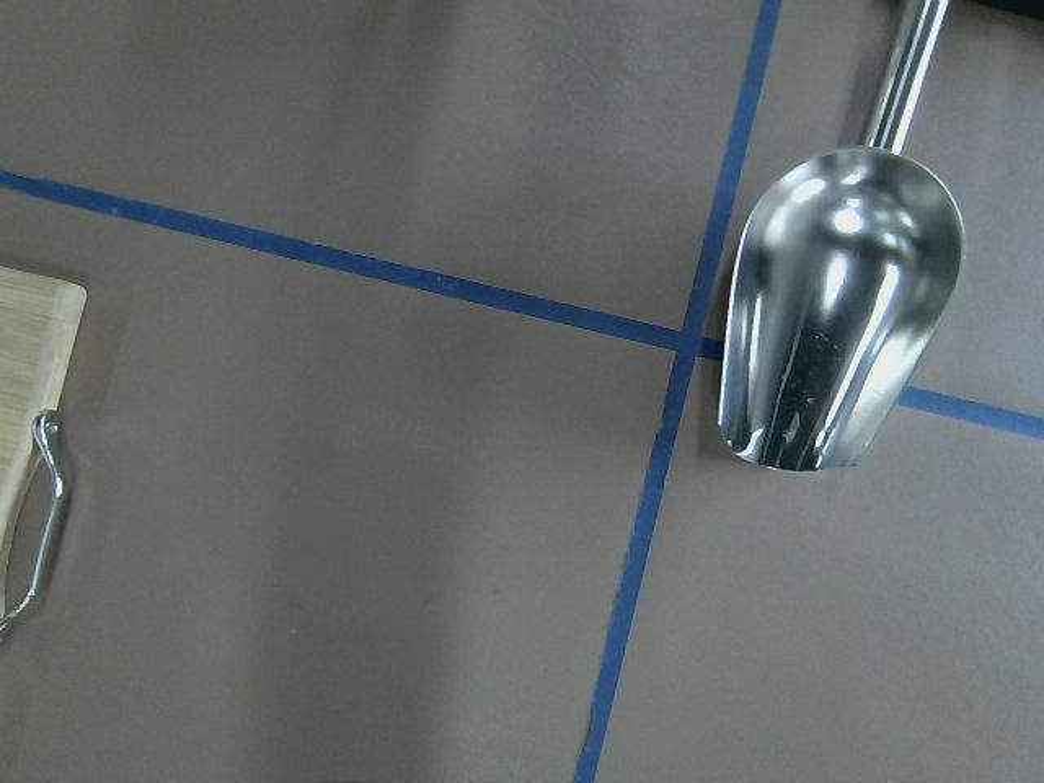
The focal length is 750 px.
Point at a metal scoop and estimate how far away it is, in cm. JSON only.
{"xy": [834, 309], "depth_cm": 33.9}
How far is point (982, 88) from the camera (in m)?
0.37
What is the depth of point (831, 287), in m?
0.34
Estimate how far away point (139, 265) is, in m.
0.36
